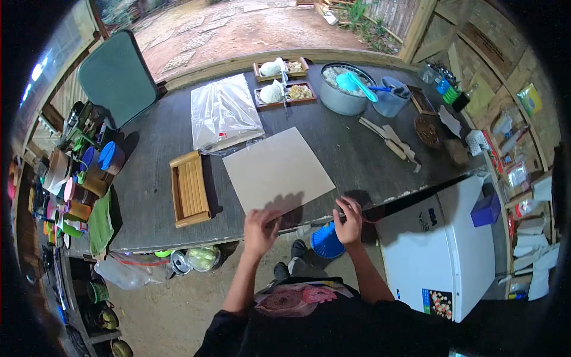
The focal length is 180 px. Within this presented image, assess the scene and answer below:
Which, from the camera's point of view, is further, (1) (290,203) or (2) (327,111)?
(2) (327,111)

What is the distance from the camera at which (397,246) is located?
1173 millimetres

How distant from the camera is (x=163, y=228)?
1.694 ft

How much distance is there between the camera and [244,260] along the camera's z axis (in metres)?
0.421

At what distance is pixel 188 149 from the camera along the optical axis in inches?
23.91

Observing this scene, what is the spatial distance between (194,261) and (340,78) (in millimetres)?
1327

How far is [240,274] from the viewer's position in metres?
0.405

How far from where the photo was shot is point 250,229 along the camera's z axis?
43.8 cm

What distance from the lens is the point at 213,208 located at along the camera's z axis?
54.1 cm

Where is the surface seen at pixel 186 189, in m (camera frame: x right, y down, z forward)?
(-0.345, 0.009, 0.557)

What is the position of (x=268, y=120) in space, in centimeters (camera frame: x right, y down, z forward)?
(-7.3, -24.5, 64.9)

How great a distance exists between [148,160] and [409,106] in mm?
1254

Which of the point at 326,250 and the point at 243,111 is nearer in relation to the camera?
the point at 243,111

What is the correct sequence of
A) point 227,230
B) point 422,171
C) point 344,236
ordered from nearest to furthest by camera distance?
point 344,236 → point 227,230 → point 422,171

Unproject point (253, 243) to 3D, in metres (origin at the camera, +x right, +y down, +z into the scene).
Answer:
(-0.085, 0.138, 0.422)

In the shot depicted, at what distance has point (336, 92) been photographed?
23.16 inches

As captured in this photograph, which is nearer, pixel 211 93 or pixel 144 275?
pixel 211 93

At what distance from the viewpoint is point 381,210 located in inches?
44.96

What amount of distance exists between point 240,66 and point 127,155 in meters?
0.700

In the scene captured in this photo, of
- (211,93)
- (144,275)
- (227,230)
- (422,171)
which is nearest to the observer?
(227,230)

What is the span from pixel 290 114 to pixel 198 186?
43.0cm

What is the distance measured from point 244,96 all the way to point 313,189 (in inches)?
18.93

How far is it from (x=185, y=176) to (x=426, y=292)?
4.849 feet
